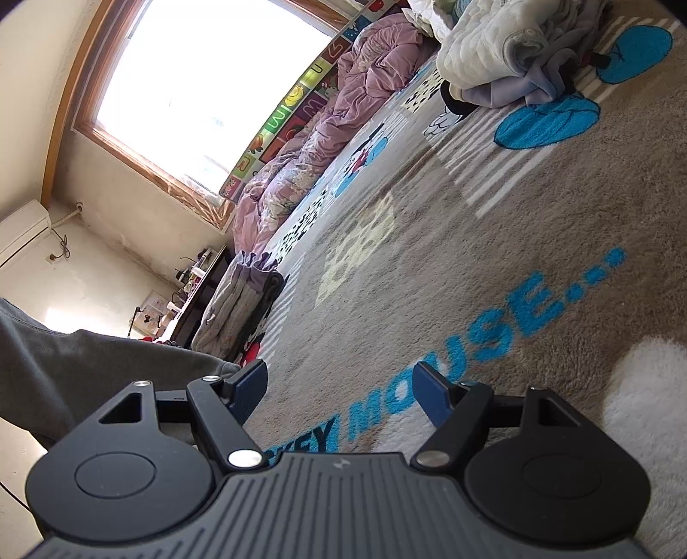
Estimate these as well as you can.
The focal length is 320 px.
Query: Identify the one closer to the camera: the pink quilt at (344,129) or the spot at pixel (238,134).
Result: the pink quilt at (344,129)
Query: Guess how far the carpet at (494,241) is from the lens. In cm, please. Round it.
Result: about 18 cm
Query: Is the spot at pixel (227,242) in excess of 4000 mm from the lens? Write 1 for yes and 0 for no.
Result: 0
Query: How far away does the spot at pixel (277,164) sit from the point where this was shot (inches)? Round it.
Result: about 62 in
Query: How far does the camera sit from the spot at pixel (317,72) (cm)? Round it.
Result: about 140 cm
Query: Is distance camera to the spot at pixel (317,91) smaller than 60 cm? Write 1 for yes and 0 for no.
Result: 0
